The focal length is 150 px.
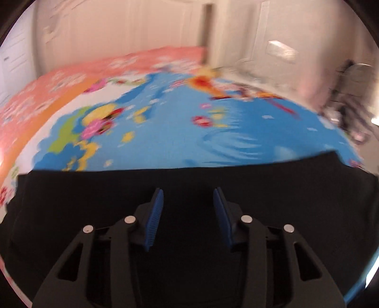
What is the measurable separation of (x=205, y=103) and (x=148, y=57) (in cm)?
42.0

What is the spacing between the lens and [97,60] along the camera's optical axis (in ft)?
1.93

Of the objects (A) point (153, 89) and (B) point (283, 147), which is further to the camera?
(A) point (153, 89)

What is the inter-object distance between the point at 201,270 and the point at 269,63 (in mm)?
928

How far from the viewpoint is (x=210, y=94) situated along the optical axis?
0.32 metres

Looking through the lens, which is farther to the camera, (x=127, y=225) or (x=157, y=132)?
(x=157, y=132)

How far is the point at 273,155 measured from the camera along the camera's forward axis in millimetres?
204

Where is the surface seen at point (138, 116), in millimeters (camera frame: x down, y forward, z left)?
(-73, 253, 95)

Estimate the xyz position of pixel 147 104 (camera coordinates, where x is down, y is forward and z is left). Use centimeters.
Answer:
(-10.8, 28.6, 8.8)

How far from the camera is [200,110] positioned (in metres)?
0.27

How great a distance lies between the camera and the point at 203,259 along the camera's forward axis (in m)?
0.10

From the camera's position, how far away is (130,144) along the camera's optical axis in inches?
8.01

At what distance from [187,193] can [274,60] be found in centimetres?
88.2

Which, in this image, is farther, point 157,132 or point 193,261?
point 157,132

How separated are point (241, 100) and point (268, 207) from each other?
0.910 ft

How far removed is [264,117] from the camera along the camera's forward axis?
0.926 ft

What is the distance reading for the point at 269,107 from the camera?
1.073 ft
